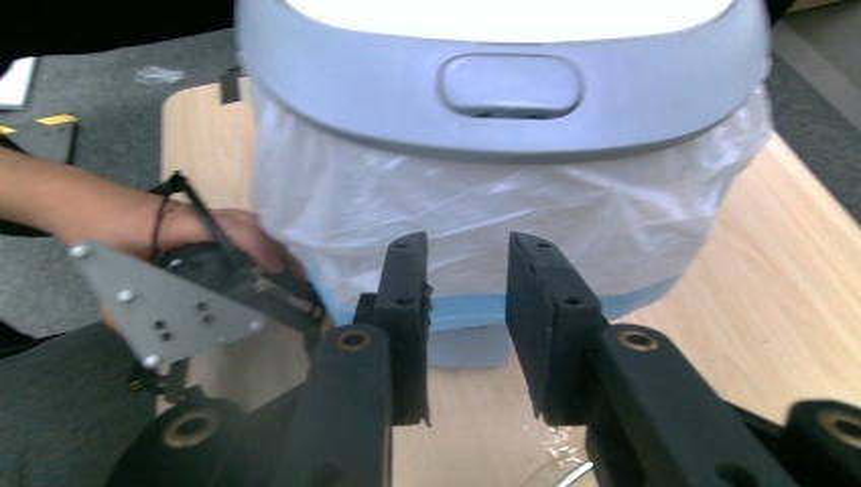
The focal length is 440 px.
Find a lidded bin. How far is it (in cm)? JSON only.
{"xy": [508, 92], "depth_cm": 12.6}
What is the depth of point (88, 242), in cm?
20.6
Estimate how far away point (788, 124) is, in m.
1.32
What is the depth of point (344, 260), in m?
0.17
